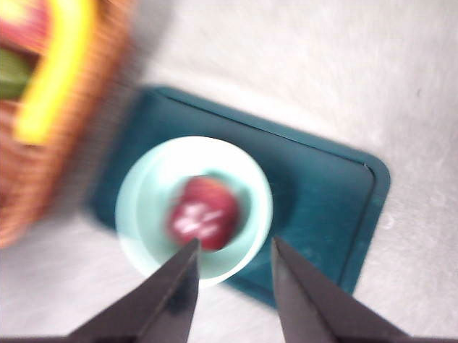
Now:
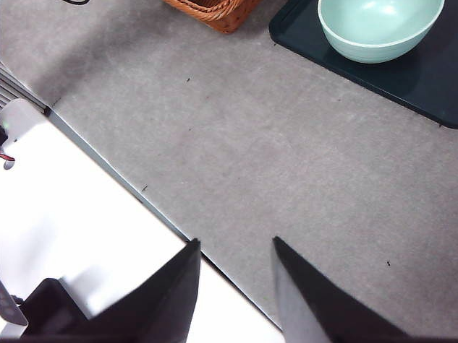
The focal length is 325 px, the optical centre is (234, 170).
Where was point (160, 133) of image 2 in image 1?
out of view
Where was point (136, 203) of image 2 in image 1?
out of view
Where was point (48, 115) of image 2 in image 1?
out of view
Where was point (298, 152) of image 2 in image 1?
out of view
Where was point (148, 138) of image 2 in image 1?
out of view
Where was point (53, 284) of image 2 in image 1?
out of view
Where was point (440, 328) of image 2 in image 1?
out of view
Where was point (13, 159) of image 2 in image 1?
out of view
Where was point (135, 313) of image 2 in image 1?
on the gripper
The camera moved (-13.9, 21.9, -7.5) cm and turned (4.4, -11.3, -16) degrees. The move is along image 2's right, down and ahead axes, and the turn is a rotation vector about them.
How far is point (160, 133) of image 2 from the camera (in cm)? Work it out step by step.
Match in image 1: out of view, so can't triangulate
Depth ≈ 41.8 cm
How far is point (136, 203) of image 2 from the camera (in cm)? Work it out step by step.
Match in image 1: out of view, so can't triangulate
Depth ≈ 38.8 cm
